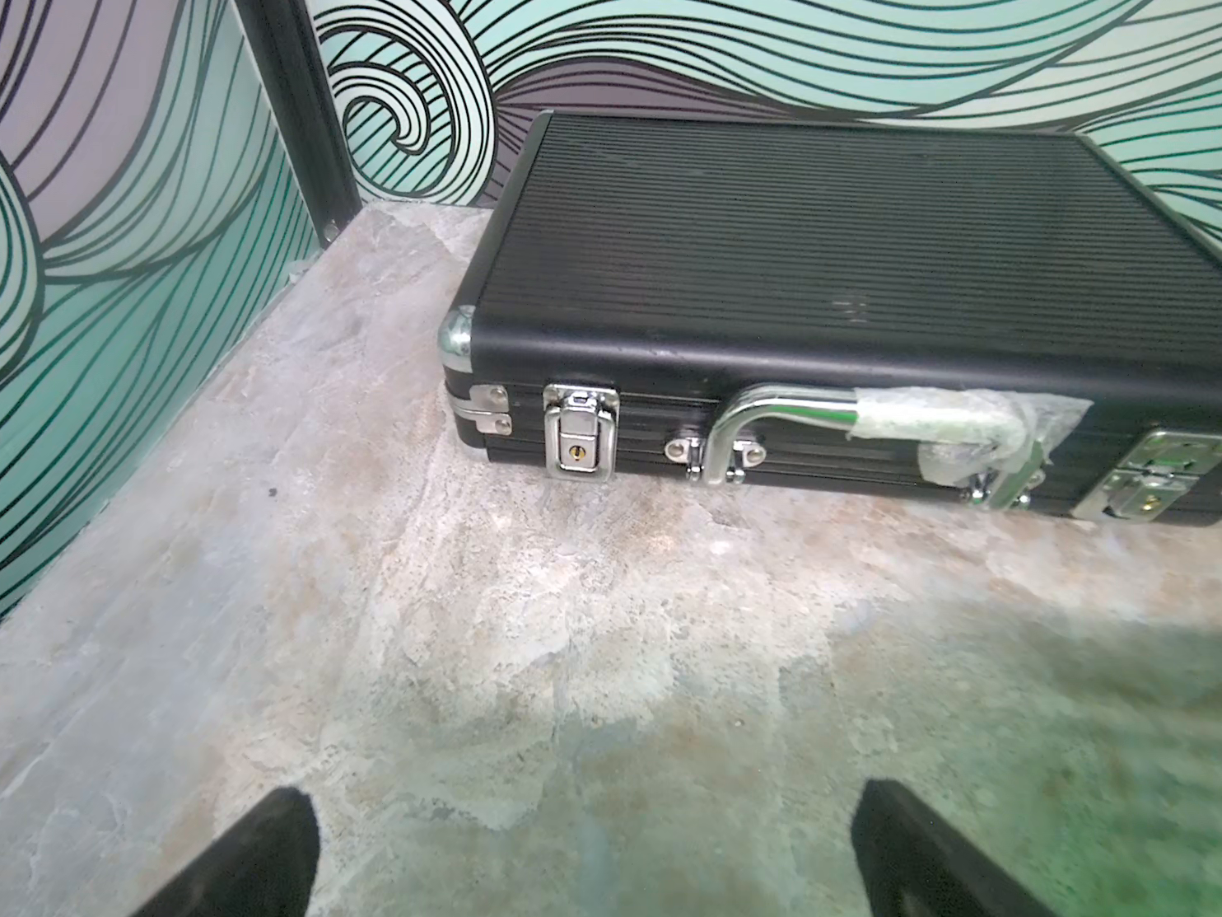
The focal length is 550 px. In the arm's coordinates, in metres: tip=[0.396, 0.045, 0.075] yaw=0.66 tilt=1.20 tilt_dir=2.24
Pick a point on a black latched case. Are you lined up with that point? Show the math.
Black latched case: at (872, 266)
Spot straight below the gripper: (589, 874)
Error right in the picture ≈ 0.112 m
Error up in the picture ≈ 0.178 m
Picture right, in the arm's axes = (cos(yaw), sin(yaw)) = (cos(0.66), sin(0.66)) = (0.790, 0.613)
Picture up, in the arm's axes = (-sin(yaw), cos(yaw)) = (-0.613, 0.790)
Move = error right × picture right + error up × picture up = 0.112 × (0.790, 0.613) + 0.178 × (-0.613, 0.790) = (-0.021, 0.209) m
Goal = tip + move = (0.396, 0.045) + (-0.021, 0.209) = (0.375, 0.254) m
Distance to move = √((-0.021)² + 0.209²) = 0.210 m
Lined up (within 0.02 m)? 0.210 ≥ 0.02, so no
